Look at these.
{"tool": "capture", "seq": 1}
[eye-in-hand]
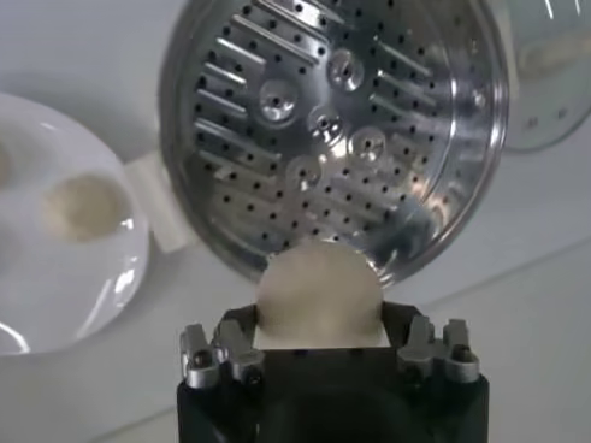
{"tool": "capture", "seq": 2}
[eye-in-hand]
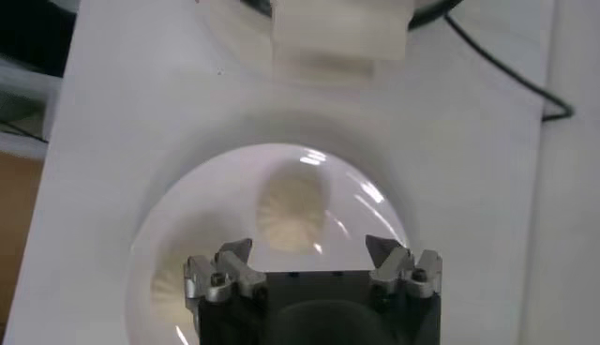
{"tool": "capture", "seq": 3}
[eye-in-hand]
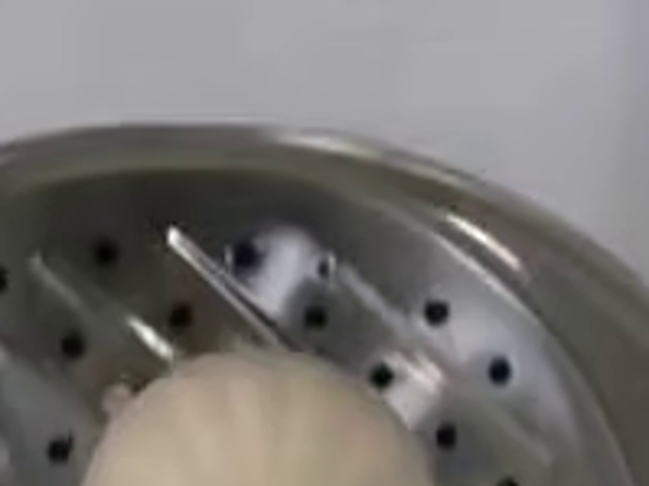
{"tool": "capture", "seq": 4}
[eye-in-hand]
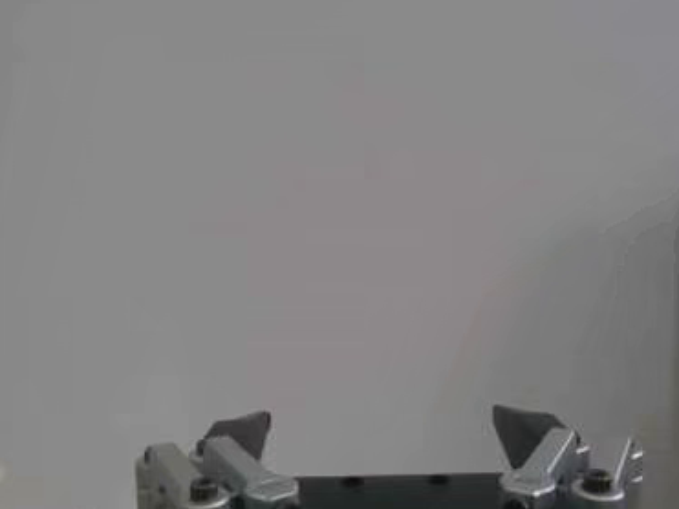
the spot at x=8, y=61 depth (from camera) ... 651 millimeters
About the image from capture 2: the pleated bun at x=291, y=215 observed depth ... 329 millimeters
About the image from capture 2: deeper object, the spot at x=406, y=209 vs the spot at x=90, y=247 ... the spot at x=406, y=209
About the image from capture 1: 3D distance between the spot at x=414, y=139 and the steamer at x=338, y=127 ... 87 millimeters
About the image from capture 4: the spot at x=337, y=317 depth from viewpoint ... 630 millimeters
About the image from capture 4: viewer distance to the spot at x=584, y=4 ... 662 millimeters
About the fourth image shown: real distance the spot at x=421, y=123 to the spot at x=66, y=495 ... 528 millimeters
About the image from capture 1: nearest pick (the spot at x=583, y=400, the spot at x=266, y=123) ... the spot at x=266, y=123
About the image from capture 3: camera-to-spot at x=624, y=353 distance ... 261 millimeters
